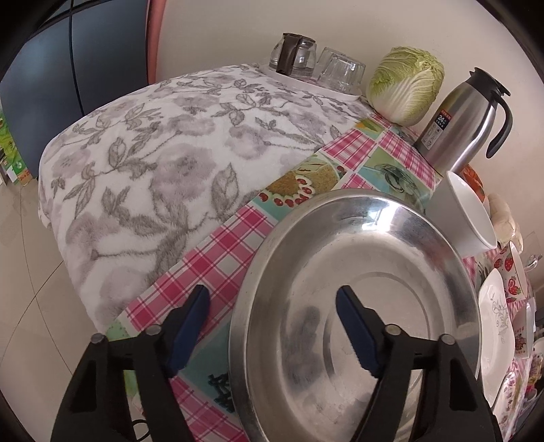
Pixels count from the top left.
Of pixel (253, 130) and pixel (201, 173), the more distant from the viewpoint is pixel (253, 130).
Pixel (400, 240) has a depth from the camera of 17 cm.
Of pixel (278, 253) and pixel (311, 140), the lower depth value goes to pixel (278, 253).
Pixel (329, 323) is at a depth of 13 cm.
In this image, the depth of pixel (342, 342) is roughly 12 cm.
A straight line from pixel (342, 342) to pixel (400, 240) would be 11 cm long.
